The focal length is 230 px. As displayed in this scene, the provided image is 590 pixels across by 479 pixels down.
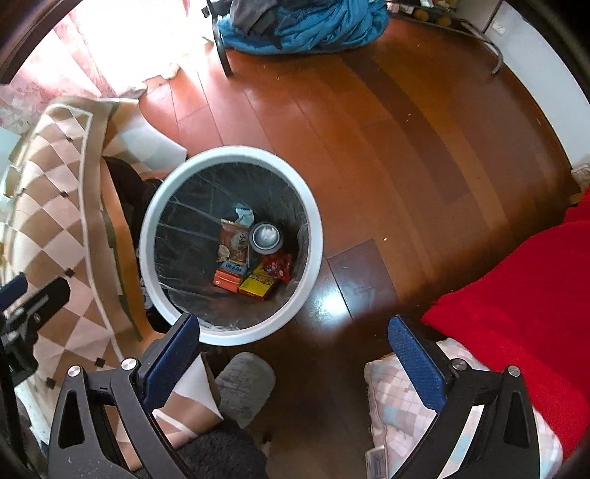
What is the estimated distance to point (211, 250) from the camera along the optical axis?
1.418 feet

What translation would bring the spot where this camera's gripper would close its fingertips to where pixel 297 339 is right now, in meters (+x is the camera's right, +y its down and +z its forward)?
(0.009, 0.173, 0.376)

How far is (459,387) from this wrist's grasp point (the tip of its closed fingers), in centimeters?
9.7

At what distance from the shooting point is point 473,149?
514 mm

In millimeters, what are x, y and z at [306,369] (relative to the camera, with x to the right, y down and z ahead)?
(34, 288, 495)

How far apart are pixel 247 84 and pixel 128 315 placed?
729 millimetres

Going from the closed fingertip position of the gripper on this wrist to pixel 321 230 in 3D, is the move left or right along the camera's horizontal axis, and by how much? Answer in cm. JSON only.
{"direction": "right", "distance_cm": 3.1}

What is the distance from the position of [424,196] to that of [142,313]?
683 mm

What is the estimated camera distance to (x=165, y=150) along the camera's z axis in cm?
50.2

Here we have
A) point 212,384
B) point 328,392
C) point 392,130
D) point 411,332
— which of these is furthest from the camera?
point 392,130

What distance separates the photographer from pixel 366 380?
0.30 metres

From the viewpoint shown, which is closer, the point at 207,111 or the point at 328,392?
the point at 328,392

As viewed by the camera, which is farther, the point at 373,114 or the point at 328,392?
the point at 373,114

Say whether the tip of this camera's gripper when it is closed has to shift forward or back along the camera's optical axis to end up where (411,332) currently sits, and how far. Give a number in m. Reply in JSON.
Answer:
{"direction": "back", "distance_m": 0.046}

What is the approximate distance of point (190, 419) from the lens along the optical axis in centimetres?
19.9

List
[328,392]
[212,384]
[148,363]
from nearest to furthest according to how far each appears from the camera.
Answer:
1. [148,363]
2. [212,384]
3. [328,392]

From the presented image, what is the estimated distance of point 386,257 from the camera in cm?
50.9

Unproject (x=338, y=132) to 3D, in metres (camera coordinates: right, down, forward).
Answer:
(0.124, -0.317, 0.551)

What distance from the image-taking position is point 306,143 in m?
0.55

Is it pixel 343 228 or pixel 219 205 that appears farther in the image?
pixel 343 228

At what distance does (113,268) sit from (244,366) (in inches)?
13.54

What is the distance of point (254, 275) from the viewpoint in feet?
1.54

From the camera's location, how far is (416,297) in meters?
0.49

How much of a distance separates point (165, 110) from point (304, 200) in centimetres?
75.0

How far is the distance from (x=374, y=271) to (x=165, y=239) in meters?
0.44

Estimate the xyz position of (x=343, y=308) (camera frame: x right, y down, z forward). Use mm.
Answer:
(115, 136, 505)

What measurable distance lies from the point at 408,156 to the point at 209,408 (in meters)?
0.70
